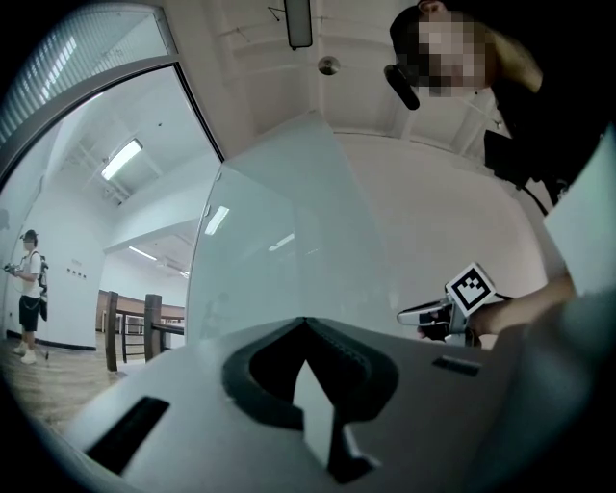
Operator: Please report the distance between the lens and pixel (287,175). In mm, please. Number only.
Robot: 662
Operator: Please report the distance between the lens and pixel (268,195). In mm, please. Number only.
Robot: 670
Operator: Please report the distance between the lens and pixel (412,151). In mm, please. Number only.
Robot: 1758
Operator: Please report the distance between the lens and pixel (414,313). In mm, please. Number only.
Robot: 233
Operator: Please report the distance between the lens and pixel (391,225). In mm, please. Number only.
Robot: 1040
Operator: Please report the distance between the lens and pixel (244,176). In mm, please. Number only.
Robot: 811
